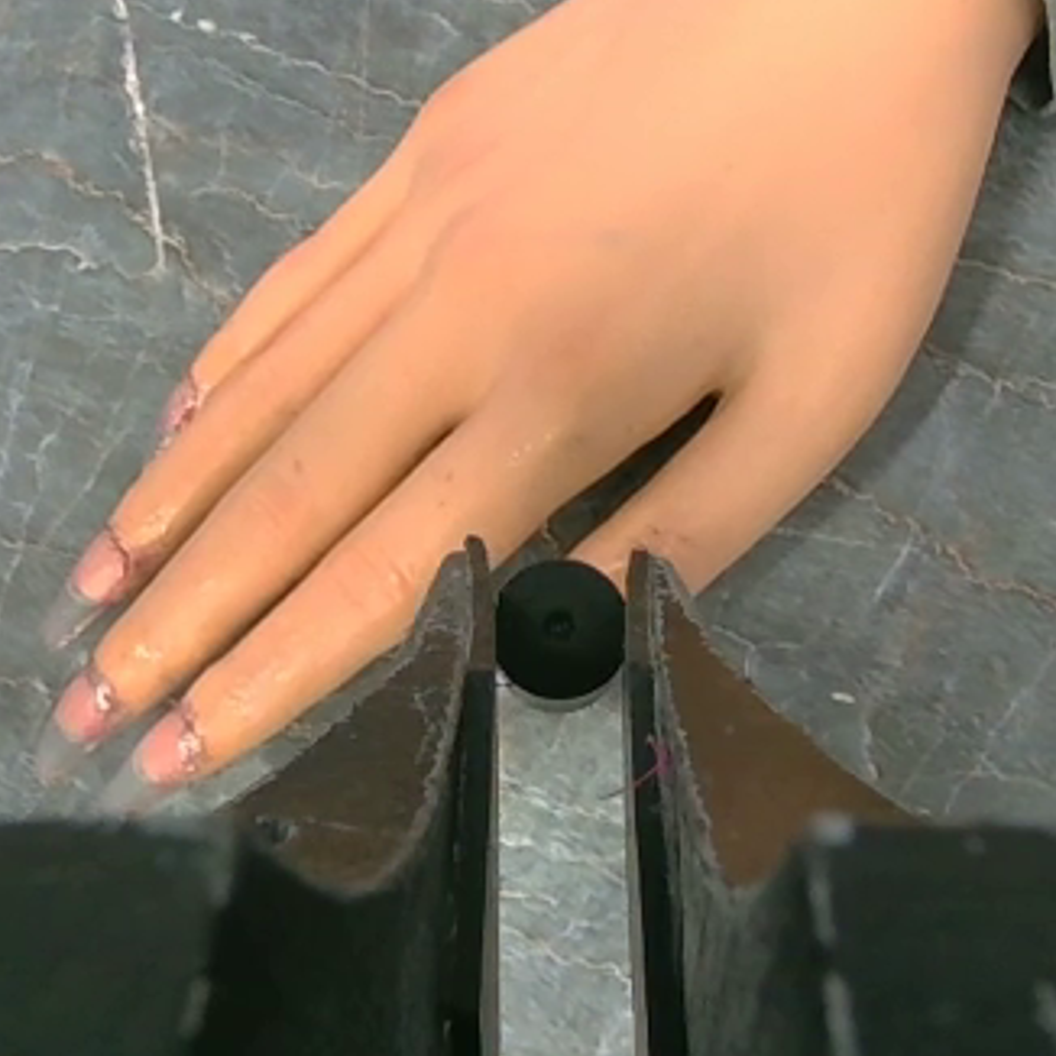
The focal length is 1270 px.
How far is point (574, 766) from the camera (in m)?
0.191
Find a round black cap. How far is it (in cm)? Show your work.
Pixel: (555, 607)
Edge pixels: (560, 562), (560, 707)
Size in the image = 707 - 562 = 145 px
True size ≈ 1.5 cm
Distance from the camera = focal length · true size / size in the image = 1270 · 1.5 / 145 = 13.1 cm
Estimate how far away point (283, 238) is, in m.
0.225
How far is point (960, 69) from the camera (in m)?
0.174
